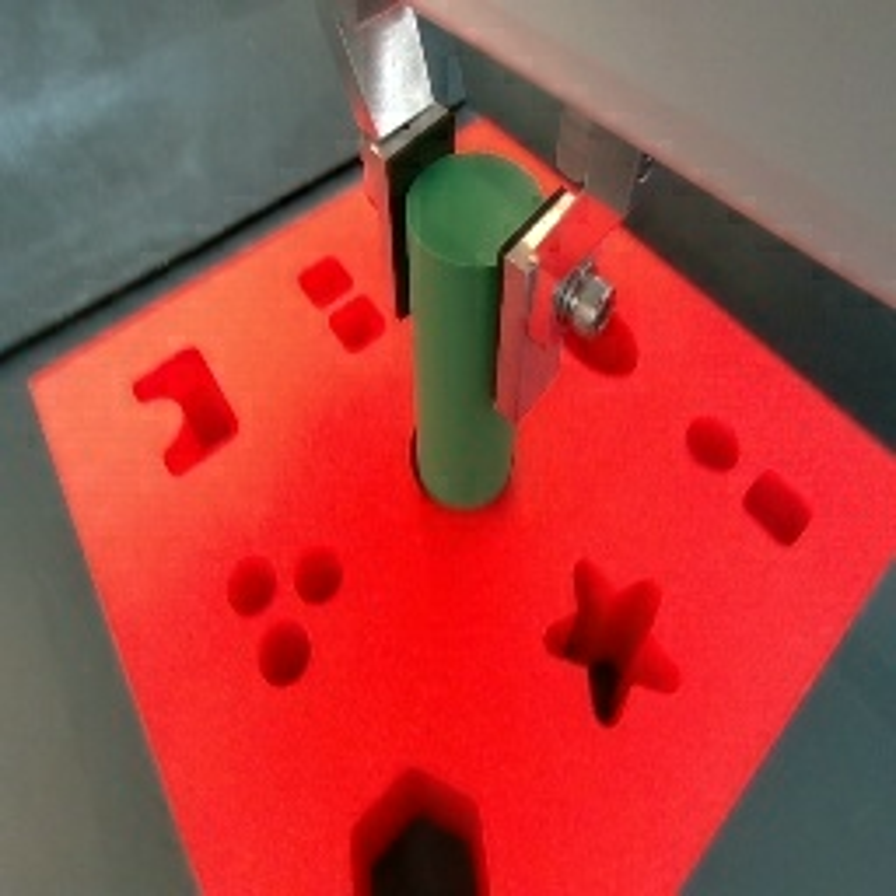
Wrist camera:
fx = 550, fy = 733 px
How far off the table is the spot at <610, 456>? 47 millimeters
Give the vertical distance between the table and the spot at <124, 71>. 51 millimeters
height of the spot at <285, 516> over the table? 47 millimeters
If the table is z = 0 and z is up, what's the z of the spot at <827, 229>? 158 millimeters
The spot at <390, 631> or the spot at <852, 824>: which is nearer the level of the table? the spot at <852, 824>
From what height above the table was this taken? 201 millimeters
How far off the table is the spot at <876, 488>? 47 millimeters
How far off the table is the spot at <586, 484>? 47 millimeters
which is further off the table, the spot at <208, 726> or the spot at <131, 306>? the spot at <208, 726>
